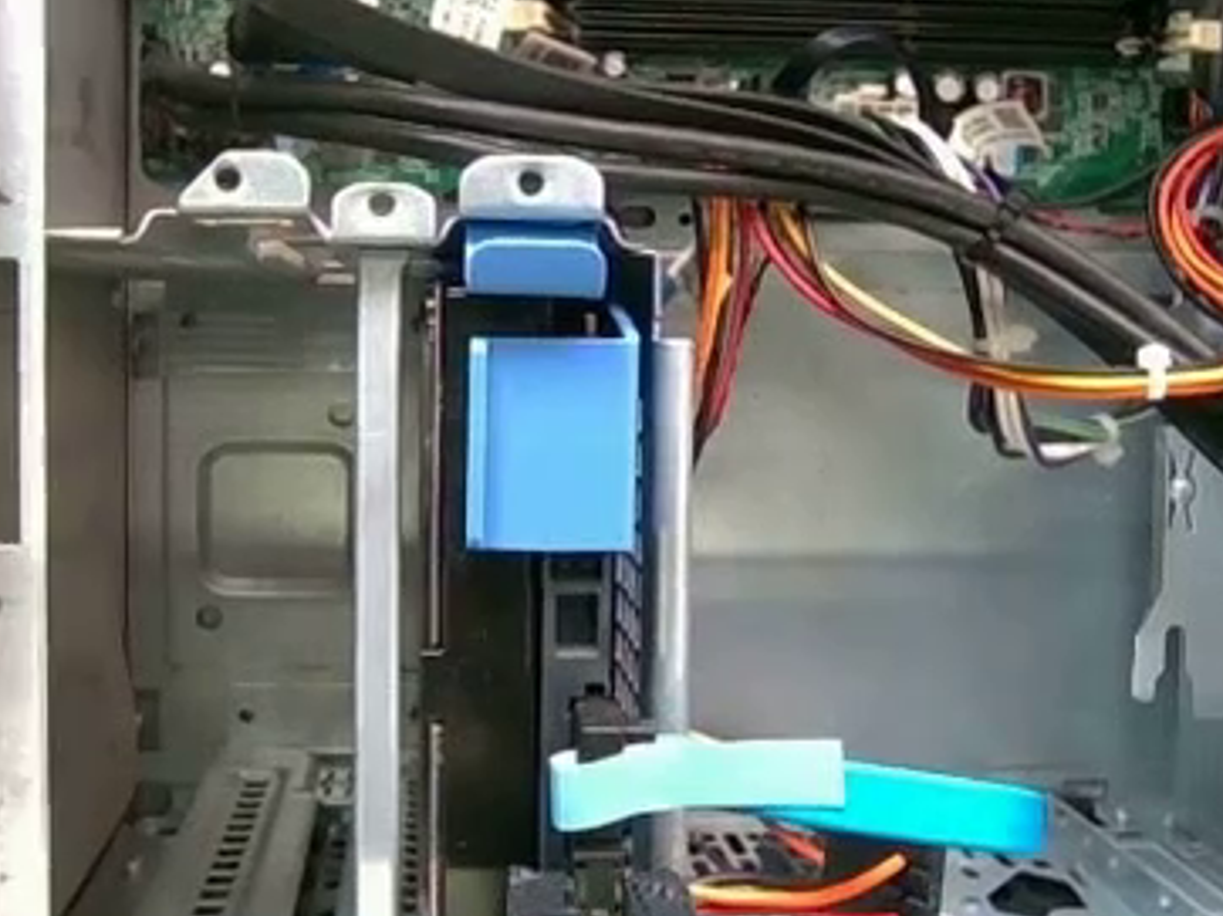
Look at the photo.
Q1. Checking: how far is the blue block at column 555, row 403 from my camera right now? [millimetres] Reply in plain English.
A1. 164 mm, roughly.

Q2. Let's figure out how wide the blue block at column 555, row 403 is. [millimetres] Reply in plain English.
A2. Somewhere near 21 mm.

